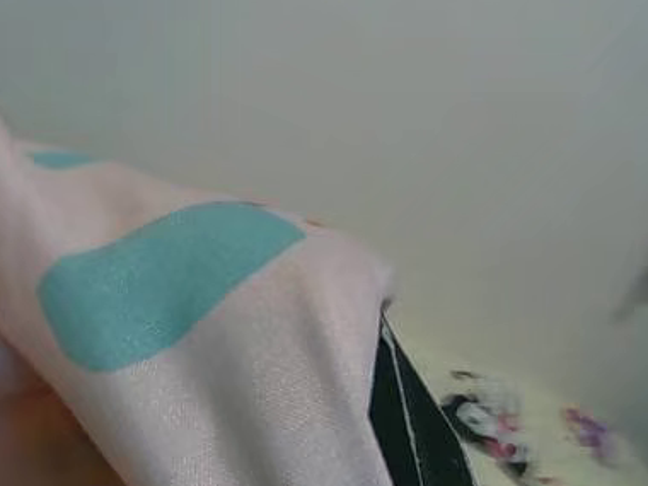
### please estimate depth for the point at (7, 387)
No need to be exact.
3 inches from the camera.

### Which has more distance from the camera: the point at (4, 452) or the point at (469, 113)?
The point at (469, 113).

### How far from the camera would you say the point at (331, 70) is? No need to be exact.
34 inches, roughly.

